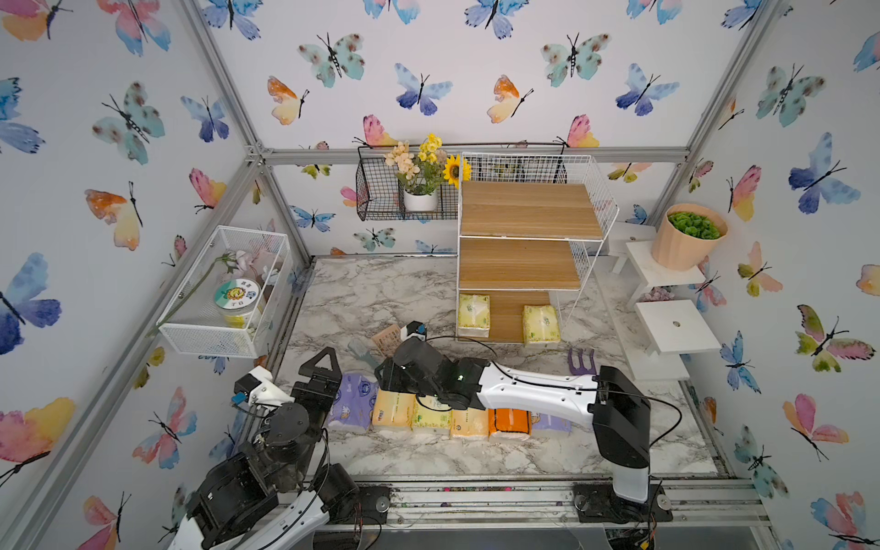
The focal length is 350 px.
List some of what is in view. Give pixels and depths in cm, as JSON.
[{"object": "yellow tissue pack", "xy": [541, 322], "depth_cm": 98.8}, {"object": "round green lidded jar", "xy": [236, 299], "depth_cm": 65.6}, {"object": "pink pot green plant", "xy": [687, 235], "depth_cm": 78.8}, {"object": "white wire wooden shelf rack", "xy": [532, 229], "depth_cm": 70.9}, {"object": "artificial pink rose stem", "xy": [264, 253], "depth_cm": 79.8}, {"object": "aluminium base rail", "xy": [717, 501], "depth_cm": 76.6}]
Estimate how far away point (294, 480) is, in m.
0.48
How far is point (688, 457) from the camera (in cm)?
81.8
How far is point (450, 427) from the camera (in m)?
0.82
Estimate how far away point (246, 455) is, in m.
0.48
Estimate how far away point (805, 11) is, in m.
0.69
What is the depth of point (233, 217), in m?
0.81
